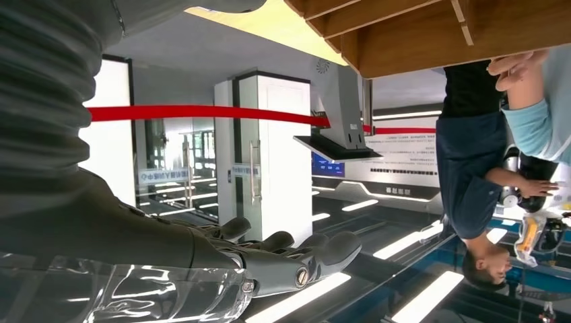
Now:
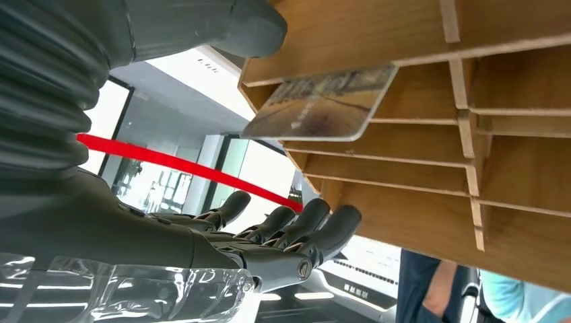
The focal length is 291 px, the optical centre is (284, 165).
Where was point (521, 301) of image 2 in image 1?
[550, 133]
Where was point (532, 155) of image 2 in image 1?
out of view
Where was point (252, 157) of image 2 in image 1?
[264, 94]
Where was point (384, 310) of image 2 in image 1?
[428, 200]
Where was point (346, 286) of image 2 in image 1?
[388, 189]
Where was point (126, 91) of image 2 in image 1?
[125, 64]
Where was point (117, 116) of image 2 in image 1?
[128, 92]
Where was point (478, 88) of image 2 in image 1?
out of view
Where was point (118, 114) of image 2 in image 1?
[128, 90]
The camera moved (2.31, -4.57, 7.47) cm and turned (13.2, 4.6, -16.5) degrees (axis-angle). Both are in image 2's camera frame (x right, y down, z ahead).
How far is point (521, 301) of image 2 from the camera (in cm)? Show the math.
Same point in image 1: (550, 133)
Lens distortion: small
With the camera's turn undone = (550, 133) rotated by (-13.2, -4.6, 16.5) degrees = (506, 270)
Shift in y = 270 - 301 = -31 px
Pixels from centre = 270 - 165 = 105 px
Depth = (focal length · move down - pixels from centre · move ahead) / shift = (291 · (-4.57) - 105 · 7.47) / (-31) = (-1329.87 - 784.35) / (-31) = -2114.22 / (-31) = 68.2 cm
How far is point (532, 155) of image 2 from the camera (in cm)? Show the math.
Same point in image 1: out of view, so can't triangulate
Depth by eye ≈ 12.8 cm
